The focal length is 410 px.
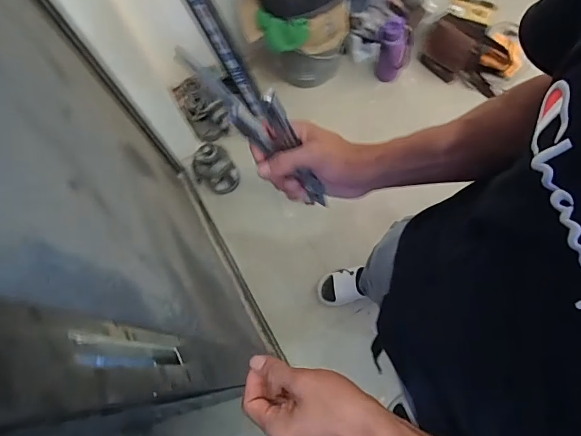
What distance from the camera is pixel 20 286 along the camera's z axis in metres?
0.28

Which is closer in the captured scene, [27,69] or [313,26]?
[27,69]

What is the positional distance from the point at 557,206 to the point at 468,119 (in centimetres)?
19.6

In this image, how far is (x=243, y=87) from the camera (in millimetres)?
1053

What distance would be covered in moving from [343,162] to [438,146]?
0.10 meters

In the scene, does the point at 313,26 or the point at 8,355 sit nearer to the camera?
the point at 8,355

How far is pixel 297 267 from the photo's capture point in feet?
4.73

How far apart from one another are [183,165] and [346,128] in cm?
64.0

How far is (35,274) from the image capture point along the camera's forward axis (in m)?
0.31

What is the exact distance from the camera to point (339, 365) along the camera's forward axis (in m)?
1.21

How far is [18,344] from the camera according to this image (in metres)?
0.23

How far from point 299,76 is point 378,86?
31.8cm

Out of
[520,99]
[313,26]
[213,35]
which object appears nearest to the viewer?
[520,99]

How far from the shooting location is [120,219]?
56.6cm

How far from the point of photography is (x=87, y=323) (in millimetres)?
310

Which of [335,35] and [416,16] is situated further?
[416,16]

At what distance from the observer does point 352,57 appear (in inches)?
63.06

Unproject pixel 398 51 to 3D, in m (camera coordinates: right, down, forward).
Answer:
(0.387, -0.590, 1.441)

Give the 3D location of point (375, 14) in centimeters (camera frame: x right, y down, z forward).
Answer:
(33.0, -77.7, 156.7)

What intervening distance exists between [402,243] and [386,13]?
1.41 metres

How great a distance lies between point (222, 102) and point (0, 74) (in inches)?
45.65

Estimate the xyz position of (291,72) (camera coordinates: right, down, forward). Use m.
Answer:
(0.009, -0.555, 1.584)

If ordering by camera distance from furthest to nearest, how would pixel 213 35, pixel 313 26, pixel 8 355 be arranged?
pixel 313 26 → pixel 213 35 → pixel 8 355
